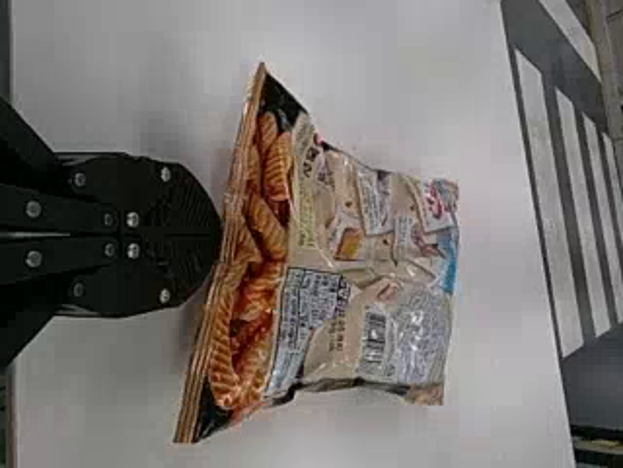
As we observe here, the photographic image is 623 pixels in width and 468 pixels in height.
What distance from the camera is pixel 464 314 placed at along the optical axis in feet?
1.334

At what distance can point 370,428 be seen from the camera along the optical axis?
296mm

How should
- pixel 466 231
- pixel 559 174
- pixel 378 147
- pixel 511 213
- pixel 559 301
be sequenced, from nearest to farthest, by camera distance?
pixel 378 147, pixel 466 231, pixel 511 213, pixel 559 301, pixel 559 174

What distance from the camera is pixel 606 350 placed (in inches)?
137.61

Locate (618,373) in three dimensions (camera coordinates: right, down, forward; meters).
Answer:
(2.839, 1.295, 3.658)

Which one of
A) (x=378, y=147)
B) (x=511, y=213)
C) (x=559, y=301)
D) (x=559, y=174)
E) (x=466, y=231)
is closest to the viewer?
(x=378, y=147)

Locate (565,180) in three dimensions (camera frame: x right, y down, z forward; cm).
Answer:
(215.4, -45.5, 339.5)

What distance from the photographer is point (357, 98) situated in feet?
1.145

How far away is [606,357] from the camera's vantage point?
345.2 centimetres

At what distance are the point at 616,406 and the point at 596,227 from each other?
1.651 meters

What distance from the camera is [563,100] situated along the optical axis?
3.780 m

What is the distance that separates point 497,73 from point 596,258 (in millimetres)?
3998

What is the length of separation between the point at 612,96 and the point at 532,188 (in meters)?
3.867

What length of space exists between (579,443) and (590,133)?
3.414 metres

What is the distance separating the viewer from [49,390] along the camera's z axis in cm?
18.4

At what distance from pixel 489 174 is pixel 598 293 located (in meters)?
3.925

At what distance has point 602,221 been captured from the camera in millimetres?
4130

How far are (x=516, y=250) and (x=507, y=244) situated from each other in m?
0.027

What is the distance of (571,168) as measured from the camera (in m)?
3.588

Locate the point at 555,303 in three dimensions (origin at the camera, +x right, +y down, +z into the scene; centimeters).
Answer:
(167.4, 47.6, 275.3)

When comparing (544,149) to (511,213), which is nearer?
(511,213)

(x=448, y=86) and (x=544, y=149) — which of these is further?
(x=544, y=149)
